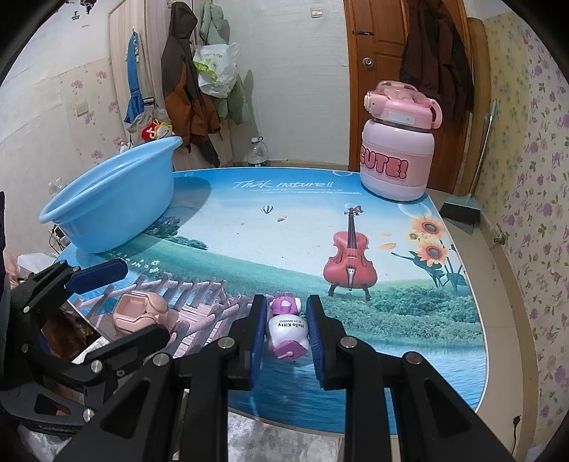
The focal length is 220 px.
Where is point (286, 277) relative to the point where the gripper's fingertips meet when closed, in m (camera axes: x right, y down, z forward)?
(0.000, -0.009, 0.048)

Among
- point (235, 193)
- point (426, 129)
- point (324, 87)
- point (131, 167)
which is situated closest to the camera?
point (131, 167)

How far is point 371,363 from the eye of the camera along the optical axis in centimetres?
6.5

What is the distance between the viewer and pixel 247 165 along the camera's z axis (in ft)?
5.85

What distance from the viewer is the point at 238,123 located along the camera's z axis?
53.23 inches

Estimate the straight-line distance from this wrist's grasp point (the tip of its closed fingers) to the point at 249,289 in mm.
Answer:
50

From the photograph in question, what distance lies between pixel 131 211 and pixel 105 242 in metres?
0.05

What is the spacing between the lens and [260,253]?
202 mm

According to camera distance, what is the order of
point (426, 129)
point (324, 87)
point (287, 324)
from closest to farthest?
point (287, 324) < point (426, 129) < point (324, 87)

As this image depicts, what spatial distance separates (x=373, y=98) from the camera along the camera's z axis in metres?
0.20

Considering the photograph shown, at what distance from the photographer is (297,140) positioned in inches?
60.43

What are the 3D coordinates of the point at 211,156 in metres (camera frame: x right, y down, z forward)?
(-0.523, -0.622, 1.395)

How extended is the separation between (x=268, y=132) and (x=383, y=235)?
1.61 m

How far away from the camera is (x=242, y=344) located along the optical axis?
0.08m

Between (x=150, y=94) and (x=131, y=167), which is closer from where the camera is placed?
(x=131, y=167)

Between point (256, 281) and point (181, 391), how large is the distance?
0.392ft

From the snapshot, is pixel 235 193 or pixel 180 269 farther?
pixel 235 193

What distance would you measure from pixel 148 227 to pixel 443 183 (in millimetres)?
1821

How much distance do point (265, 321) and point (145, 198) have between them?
21.4cm

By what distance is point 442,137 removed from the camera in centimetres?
110.1

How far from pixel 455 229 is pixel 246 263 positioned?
1.35 metres

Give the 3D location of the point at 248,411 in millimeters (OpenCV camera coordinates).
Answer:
(-21, 96, 96)

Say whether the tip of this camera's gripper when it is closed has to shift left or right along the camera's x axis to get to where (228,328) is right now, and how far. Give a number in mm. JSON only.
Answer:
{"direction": "left", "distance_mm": 41}

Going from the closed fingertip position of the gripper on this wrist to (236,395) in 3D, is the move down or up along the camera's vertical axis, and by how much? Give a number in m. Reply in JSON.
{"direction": "down", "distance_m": 0.054}

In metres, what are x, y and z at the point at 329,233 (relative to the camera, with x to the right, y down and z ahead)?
(0.045, -0.010, 0.219)

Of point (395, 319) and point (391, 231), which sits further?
point (391, 231)

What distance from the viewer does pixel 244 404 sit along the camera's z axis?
10.0 cm
